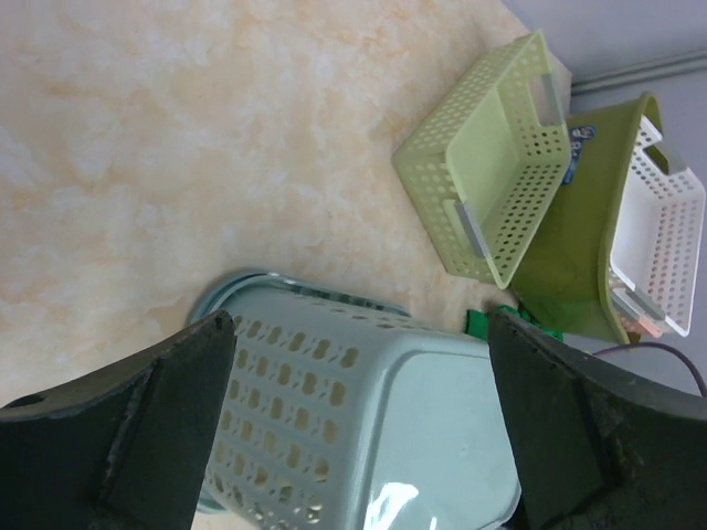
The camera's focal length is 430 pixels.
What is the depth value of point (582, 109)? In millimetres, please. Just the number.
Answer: 901
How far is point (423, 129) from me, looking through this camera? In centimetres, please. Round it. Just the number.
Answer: 51
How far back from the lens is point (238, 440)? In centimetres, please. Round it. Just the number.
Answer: 28
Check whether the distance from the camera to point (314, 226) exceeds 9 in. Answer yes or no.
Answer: Yes.
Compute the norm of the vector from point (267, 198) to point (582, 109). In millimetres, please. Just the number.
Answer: 804
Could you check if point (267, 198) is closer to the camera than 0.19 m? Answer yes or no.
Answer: No.
